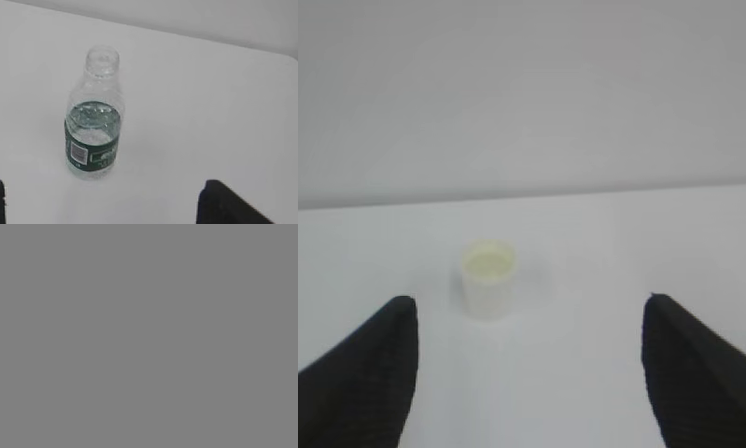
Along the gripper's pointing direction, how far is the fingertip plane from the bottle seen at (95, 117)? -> 24.2 centimetres
